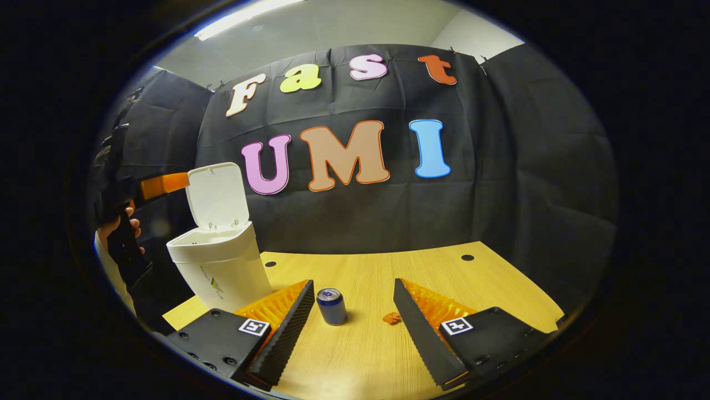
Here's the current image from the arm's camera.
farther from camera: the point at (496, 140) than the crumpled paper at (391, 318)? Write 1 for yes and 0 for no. 1
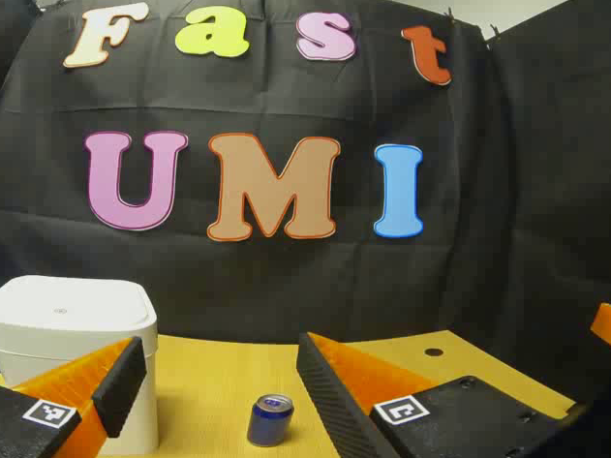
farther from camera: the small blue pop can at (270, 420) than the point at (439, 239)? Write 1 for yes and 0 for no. 0
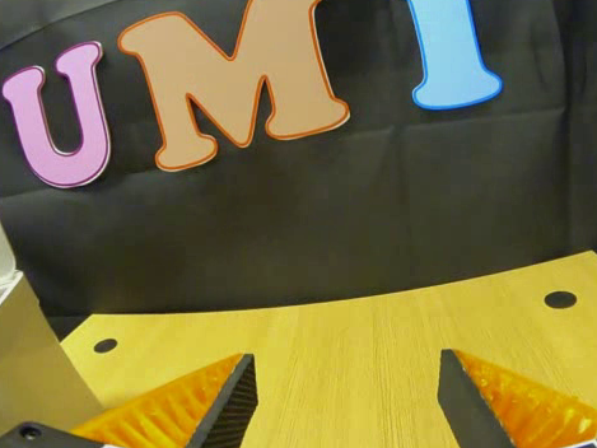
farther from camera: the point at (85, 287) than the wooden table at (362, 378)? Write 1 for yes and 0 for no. 1
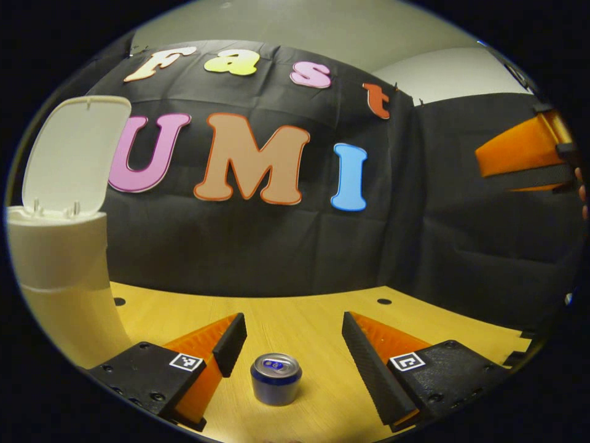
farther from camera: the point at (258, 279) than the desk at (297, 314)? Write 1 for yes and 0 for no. 1
